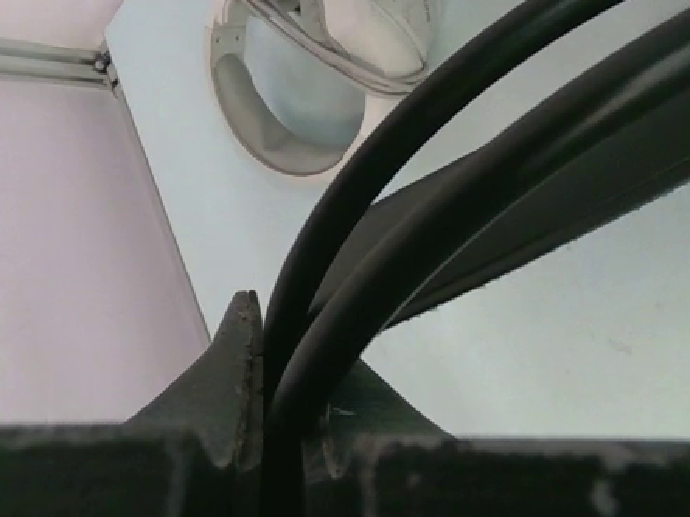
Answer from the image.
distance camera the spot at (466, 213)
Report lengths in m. 0.073 m
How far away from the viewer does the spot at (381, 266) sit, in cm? 7.9 cm
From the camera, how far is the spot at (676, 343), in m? 0.365 m
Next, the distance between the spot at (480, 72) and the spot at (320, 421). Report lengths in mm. 50 mm
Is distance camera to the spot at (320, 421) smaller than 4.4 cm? no
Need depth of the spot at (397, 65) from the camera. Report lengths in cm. 39.5 cm
